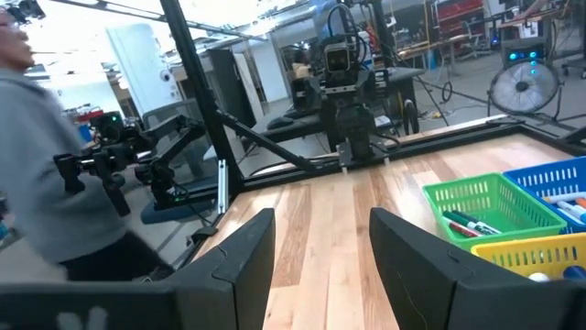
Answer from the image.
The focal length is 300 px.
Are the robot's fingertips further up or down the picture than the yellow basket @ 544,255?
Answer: up
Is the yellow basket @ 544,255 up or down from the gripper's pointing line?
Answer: down
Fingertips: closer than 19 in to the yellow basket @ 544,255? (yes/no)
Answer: yes
